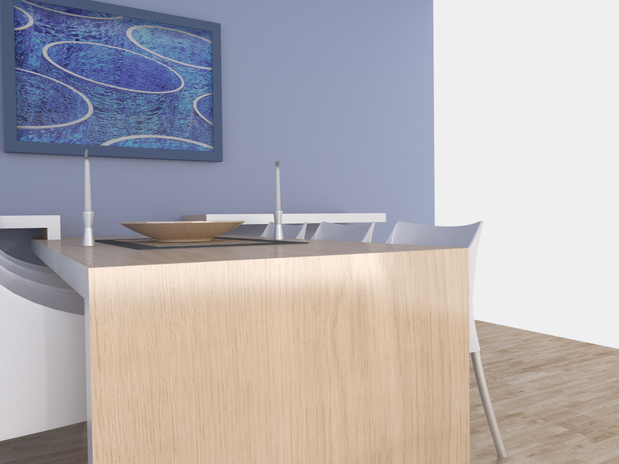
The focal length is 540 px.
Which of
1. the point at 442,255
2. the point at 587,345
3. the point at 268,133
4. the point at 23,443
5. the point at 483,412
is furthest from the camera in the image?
the point at 268,133

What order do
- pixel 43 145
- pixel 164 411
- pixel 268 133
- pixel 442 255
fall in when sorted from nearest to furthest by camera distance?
pixel 164 411 < pixel 442 255 < pixel 43 145 < pixel 268 133

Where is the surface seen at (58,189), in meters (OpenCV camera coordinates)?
(-1.46, -0.25, 3.11)

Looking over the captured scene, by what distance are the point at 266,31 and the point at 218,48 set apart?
0.44 meters

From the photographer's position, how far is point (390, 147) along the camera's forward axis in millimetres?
4316

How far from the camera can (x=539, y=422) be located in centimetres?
209

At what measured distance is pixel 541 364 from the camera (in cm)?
291

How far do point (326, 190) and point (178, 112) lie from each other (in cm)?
123

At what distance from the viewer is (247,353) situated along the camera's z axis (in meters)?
1.18

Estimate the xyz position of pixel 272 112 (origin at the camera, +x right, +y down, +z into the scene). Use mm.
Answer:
(-263, -844, 3789)

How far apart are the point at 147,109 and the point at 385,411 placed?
101 inches

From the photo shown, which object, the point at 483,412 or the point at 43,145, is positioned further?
the point at 43,145

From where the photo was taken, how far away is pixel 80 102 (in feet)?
10.2

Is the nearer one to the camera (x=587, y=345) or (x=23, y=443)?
(x=23, y=443)

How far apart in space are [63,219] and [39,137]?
18.9 inches

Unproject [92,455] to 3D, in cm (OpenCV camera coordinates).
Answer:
(-41, 43, 102)

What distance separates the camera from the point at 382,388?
4.49ft

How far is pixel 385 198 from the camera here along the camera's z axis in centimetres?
430

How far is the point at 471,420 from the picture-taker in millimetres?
2123

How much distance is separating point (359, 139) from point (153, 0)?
5.75 feet

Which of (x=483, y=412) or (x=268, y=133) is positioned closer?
(x=483, y=412)

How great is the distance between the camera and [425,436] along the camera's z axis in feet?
4.74

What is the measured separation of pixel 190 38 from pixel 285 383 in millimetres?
2792
